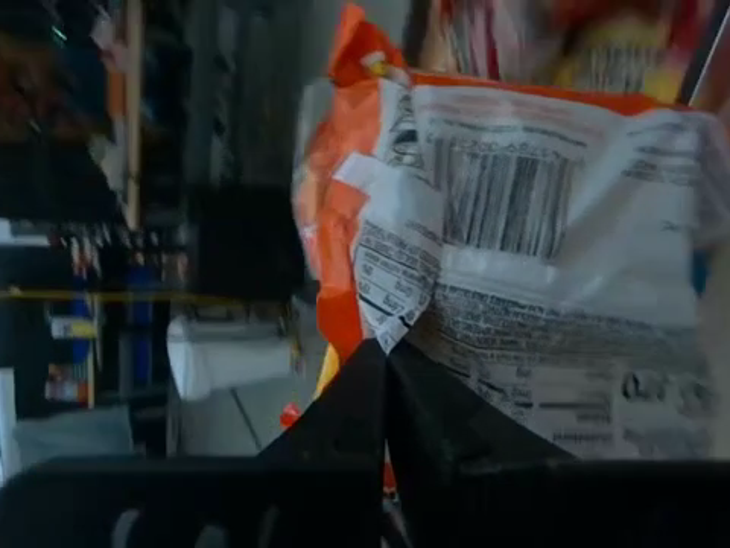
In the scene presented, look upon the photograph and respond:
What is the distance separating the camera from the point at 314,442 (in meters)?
0.062

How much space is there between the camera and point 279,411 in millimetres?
2807

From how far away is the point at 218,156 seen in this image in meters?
2.917

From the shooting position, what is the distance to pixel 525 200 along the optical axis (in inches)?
4.19

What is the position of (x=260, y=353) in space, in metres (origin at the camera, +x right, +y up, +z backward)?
(-0.550, -0.421, -2.571)

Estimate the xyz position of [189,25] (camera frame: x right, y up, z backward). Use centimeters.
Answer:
(-95.7, 135.4, -263.9)

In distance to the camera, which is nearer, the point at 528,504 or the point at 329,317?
the point at 528,504

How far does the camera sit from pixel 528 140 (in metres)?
0.107

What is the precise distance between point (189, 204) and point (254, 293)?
0.518 metres

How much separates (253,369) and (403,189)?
8.525 feet

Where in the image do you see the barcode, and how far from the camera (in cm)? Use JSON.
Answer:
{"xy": [508, 189], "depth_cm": 10.6}

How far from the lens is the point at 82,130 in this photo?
2664 mm

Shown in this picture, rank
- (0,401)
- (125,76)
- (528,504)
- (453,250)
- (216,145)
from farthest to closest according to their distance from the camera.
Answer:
(0,401), (216,145), (125,76), (453,250), (528,504)

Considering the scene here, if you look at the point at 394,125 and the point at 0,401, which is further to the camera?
the point at 0,401

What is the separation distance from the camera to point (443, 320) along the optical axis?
0.103 meters

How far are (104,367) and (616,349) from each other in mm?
4283

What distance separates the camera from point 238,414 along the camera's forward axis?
3.363 meters

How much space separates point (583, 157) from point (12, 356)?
3.255 metres
